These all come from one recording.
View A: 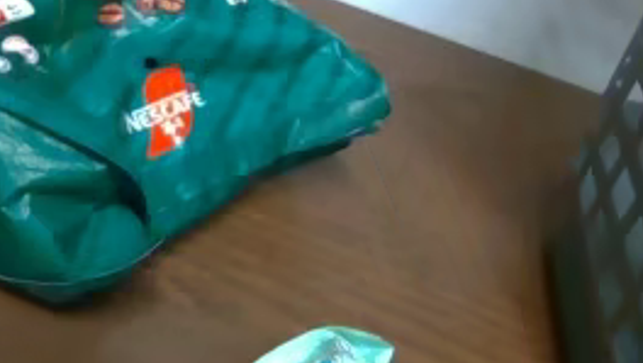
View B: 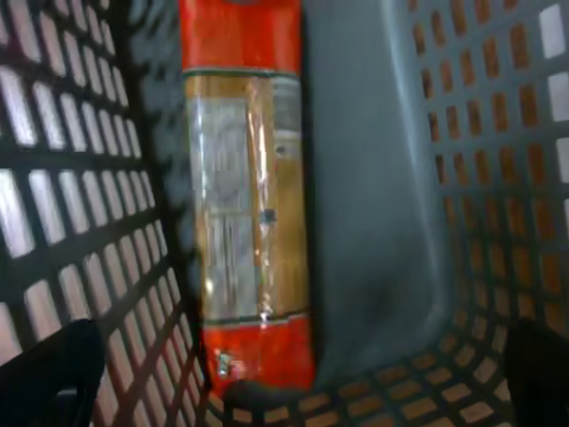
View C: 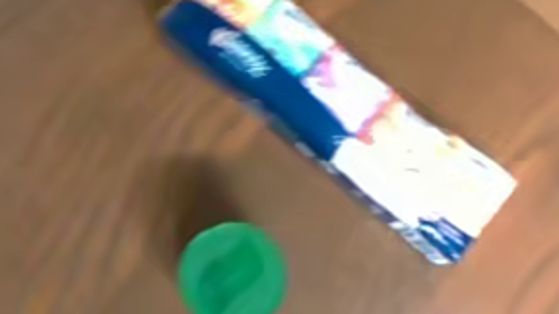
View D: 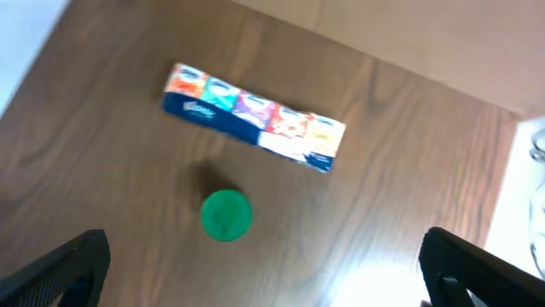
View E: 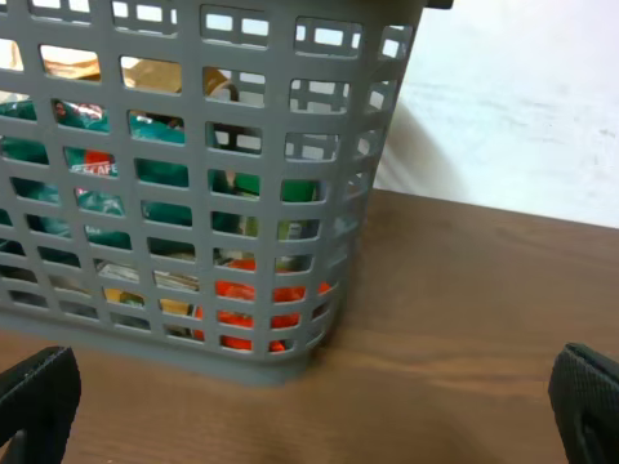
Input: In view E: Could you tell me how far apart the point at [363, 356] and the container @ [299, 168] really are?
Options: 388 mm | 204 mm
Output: 204 mm
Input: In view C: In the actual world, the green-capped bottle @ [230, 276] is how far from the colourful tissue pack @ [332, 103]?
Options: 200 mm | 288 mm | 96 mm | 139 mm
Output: 139 mm
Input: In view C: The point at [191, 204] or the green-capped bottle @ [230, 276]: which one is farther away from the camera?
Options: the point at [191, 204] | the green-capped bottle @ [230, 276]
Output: the point at [191, 204]
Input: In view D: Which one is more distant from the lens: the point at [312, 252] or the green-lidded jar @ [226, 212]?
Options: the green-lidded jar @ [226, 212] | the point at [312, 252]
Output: the point at [312, 252]
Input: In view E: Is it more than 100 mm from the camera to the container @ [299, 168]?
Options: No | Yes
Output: Yes
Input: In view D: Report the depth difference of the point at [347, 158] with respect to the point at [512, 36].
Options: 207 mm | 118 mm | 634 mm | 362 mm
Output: 118 mm
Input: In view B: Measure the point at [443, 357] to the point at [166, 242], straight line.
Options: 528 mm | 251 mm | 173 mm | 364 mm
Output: 251 mm
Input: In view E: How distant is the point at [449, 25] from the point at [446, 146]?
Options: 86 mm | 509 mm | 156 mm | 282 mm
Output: 156 mm
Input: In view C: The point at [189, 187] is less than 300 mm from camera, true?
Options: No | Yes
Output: No
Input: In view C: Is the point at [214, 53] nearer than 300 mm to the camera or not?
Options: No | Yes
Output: No
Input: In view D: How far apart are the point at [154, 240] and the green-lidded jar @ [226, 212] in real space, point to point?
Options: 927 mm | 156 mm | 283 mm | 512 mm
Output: 156 mm
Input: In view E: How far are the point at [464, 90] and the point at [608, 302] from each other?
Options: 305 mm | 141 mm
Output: 305 mm
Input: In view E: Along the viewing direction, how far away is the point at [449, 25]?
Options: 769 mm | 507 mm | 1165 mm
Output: 507 mm
